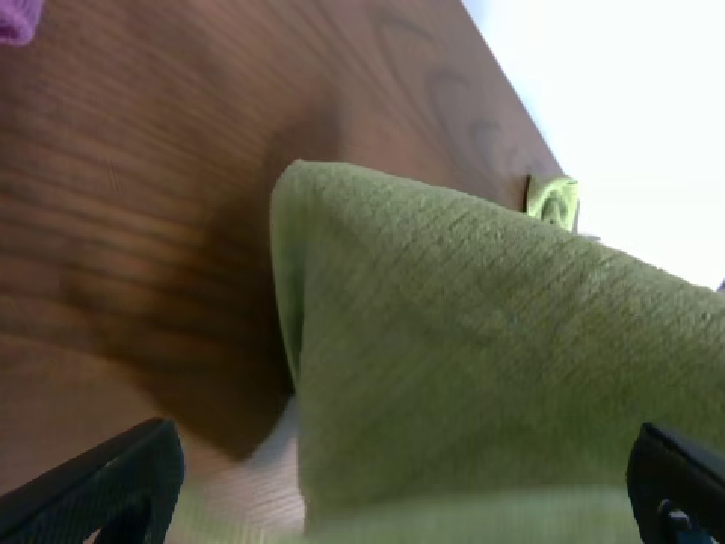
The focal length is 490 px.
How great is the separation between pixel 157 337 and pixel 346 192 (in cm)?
11.0

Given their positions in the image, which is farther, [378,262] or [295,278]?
[295,278]

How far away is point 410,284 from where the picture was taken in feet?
0.594

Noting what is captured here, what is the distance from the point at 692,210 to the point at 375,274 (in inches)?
44.42

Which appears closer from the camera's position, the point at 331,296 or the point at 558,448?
the point at 558,448

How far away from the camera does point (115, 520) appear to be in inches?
3.28

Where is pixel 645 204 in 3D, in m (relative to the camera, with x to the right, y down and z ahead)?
(0.625, -0.148, 1.032)

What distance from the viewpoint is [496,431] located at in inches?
6.74

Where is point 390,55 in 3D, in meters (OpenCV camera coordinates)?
(0.022, -0.165, 0.372)

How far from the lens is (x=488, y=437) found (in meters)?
0.173

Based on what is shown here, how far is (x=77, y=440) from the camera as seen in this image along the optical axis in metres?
0.202

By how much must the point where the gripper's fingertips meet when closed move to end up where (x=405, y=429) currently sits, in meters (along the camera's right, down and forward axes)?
(0.010, 0.027, 0.093)

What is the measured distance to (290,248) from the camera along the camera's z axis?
20.9cm

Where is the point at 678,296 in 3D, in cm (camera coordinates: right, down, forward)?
(10.2, 0.8, 15.0)

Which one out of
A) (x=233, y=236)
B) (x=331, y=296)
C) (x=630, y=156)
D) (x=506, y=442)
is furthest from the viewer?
(x=630, y=156)

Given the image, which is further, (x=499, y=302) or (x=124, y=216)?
(x=124, y=216)

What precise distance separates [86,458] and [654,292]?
0.521ft

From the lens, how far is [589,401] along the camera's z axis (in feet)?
0.509

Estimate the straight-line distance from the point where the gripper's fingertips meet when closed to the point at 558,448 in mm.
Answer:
92

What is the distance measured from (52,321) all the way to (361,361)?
0.383 ft

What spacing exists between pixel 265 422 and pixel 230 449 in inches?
1.07

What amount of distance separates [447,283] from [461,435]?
5.6cm

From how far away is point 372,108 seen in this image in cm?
35.7

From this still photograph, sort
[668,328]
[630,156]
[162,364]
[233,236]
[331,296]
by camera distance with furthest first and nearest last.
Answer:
[630,156] > [233,236] > [162,364] > [331,296] > [668,328]

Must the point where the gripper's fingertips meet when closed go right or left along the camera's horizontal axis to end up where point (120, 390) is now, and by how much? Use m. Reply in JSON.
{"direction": "left", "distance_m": 0.109}

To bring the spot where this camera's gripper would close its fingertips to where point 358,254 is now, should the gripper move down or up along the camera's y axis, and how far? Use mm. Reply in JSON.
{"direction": "up", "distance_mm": 41}

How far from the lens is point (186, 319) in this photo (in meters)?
0.241
